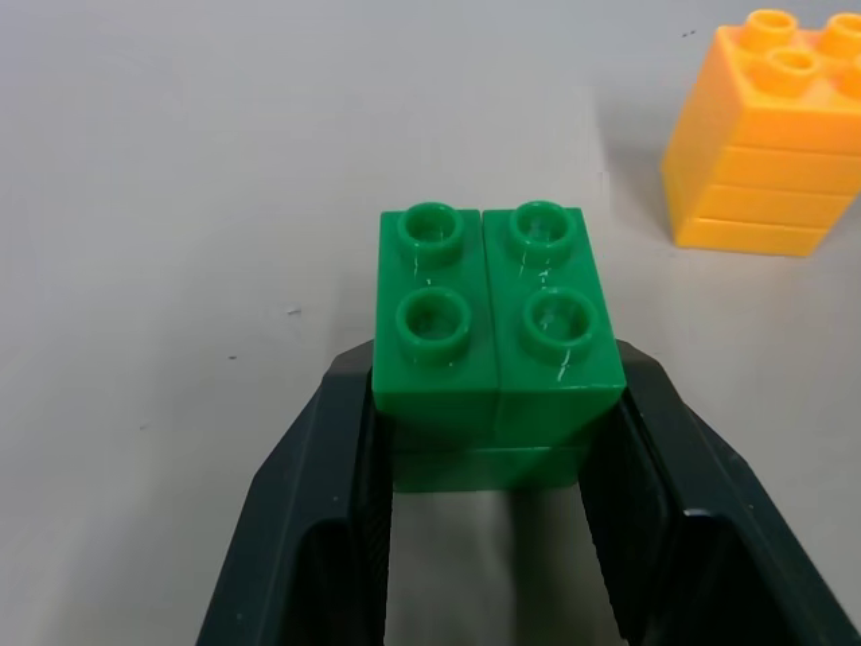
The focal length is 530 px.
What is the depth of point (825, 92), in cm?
10.1
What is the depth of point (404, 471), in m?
0.091
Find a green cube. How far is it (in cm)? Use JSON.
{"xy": [557, 355], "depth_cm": 6.8}
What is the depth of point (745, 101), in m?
0.100
